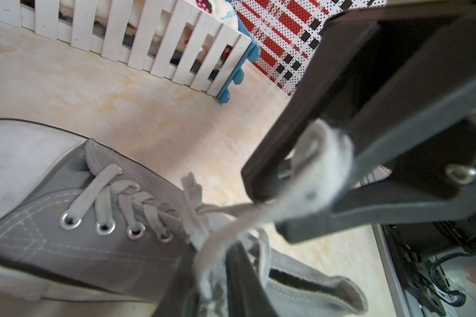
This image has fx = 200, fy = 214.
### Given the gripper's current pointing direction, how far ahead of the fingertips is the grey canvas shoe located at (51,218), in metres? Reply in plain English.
The remaining forward travel before the fingers are even with the grey canvas shoe located at (51,218) is 0.008 metres.

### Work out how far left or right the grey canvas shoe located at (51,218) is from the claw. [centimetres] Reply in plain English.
The TCP must translate sideways to align with the grey canvas shoe located at (51,218), by 7.8 centimetres left.

